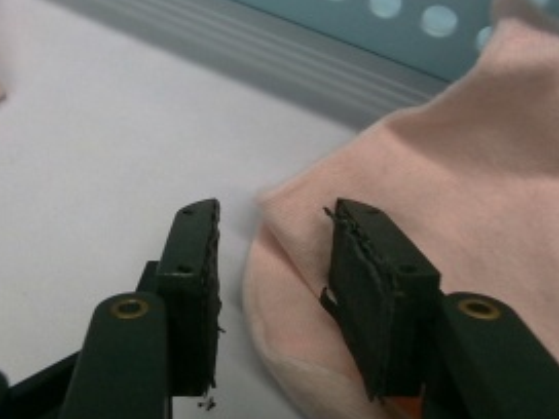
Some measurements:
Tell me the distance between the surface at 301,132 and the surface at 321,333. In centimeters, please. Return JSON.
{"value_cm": 6.3}
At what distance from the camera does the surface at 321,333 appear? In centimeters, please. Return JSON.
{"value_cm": 9.4}
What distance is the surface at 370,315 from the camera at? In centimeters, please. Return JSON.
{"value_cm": 7.7}
